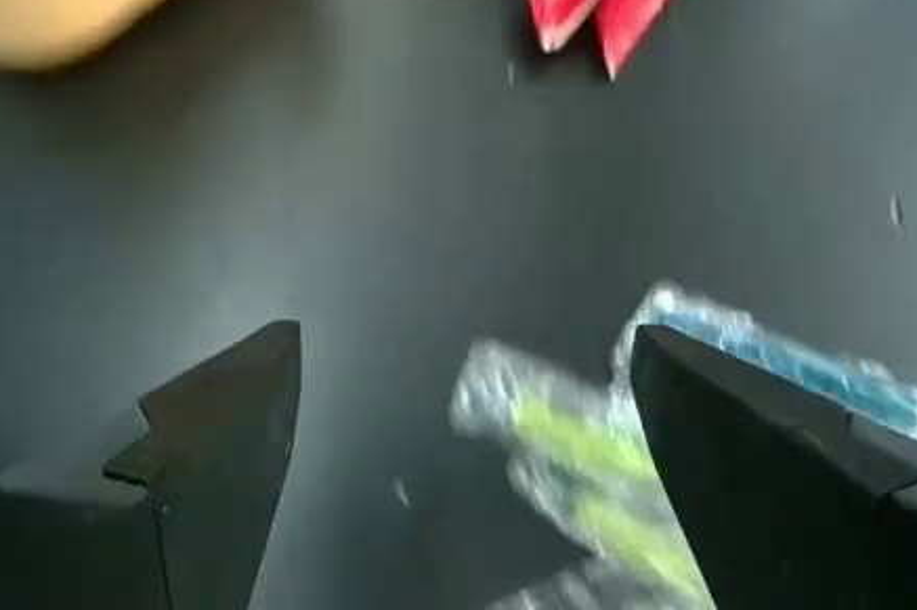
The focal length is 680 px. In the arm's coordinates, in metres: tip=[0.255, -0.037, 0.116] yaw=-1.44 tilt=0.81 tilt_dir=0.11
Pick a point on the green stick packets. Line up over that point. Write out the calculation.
Green stick packets: at (580, 472)
Going straight down, the gripper lands at: (434, 459)
Offset right in the picture ≈ 0.044 m
Offset up in the picture ≈ -0.004 m
Picture right, in the arm's axes = (cos(yaw), sin(yaw)) = (cos(-1.44), sin(-1.44)) = (0.130, -0.991)
Picture up, in the arm's axes = (-sin(yaw), cos(yaw)) = (0.991, 0.130)
Move = offset right × picture right + offset up × picture up = 0.044 × (0.130, -0.991) + (-0.004) × (0.991, 0.130) = (0.002, -0.044) m
New position = tip + move = (0.255, -0.037) + (0.002, -0.044) = (0.257, -0.081) m
Distance to move = √(0.002² + (-0.044)²) = 0.044 m
Already lined up (within 0.02 m)? 0.044 ≥ 0.02, so no
